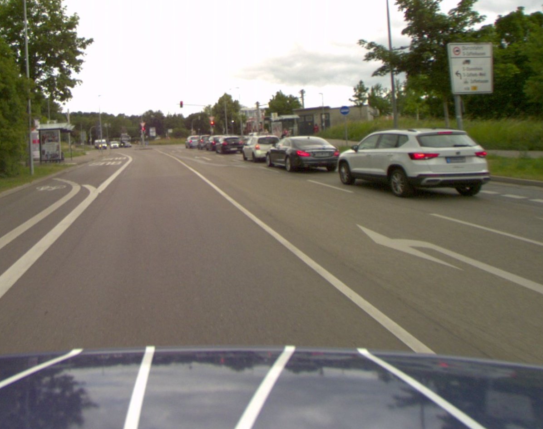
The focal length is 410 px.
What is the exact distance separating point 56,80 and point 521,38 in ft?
110

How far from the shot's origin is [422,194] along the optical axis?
10.4 meters

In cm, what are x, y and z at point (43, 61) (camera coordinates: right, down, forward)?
(-1417, -939, 2239)

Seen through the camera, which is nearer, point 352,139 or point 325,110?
point 352,139

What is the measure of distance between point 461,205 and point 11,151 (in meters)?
13.8

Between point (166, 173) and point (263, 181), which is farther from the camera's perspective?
point (166, 173)

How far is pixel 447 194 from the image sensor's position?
34.1ft

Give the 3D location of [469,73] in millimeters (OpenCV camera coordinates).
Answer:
(6488, -4958, 16084)

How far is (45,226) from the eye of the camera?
7.44 m

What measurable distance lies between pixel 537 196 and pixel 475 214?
10.5 feet

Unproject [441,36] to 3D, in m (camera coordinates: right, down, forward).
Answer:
(6.06, -6.73, 16.95)

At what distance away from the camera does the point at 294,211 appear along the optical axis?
32.2 ft

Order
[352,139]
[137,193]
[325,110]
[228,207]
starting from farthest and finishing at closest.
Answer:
1. [325,110]
2. [352,139]
3. [137,193]
4. [228,207]

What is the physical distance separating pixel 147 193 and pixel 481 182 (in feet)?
26.4

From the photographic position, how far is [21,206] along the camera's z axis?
30.9 ft

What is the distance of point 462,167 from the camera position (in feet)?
34.1

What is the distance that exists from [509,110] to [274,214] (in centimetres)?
3209

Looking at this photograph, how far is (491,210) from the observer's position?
10255 millimetres

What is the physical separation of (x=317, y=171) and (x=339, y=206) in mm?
7317

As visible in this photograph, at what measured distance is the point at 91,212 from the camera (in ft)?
29.5

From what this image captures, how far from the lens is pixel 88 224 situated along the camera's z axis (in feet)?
25.4

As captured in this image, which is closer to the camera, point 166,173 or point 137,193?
point 137,193

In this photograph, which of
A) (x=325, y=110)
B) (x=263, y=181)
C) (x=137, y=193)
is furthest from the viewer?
(x=325, y=110)
